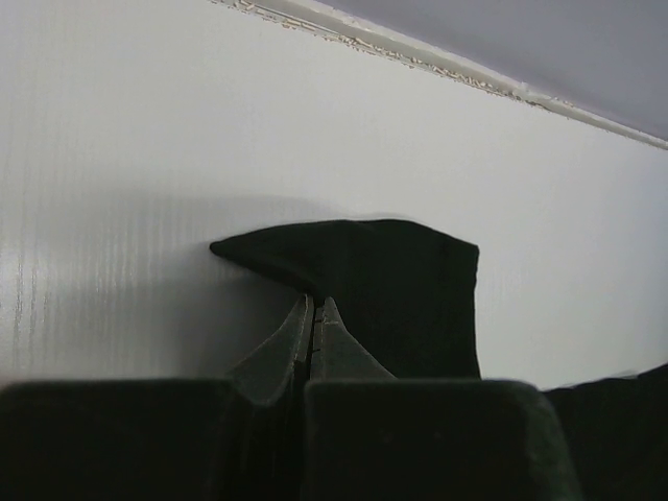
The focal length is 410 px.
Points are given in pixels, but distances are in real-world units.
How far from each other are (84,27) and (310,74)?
0.11m

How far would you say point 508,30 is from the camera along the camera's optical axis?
0.27 m

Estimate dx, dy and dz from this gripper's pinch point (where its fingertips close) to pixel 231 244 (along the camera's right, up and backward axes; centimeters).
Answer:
(-4.4, 2.4, -4.7)

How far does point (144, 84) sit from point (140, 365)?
12.7 centimetres

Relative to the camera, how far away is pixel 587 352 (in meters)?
0.36

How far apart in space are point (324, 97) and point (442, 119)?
92 mm

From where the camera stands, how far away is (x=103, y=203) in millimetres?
174

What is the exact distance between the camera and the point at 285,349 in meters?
0.09

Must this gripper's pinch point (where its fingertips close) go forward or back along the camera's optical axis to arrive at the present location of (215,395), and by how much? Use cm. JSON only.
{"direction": "back", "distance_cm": 11.2}

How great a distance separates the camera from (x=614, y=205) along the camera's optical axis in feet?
1.28

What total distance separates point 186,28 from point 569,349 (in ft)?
1.20

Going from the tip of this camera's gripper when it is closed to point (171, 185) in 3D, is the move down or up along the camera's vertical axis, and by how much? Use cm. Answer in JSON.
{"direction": "up", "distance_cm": 5.1}

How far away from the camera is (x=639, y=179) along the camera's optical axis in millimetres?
418

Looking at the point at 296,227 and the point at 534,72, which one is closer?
the point at 296,227

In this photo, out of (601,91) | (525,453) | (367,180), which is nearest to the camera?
(525,453)

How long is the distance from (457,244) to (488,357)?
0.09m

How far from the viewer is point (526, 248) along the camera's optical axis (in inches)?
12.59

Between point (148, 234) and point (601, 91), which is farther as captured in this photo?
point (601, 91)

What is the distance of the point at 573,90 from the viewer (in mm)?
348

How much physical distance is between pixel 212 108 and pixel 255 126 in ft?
0.07

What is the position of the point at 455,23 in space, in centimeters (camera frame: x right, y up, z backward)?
(7.5, 14.7, -25.7)

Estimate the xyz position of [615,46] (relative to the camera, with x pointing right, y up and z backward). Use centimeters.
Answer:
(19.5, 14.6, -28.3)

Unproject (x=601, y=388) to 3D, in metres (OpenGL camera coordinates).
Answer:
(0.242, -0.122, -0.370)

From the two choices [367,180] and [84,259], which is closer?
[84,259]

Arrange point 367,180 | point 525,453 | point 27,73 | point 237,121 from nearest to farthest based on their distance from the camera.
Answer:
point 525,453 < point 27,73 < point 237,121 < point 367,180

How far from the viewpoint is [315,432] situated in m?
0.03

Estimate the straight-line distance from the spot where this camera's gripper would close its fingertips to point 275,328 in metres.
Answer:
0.07
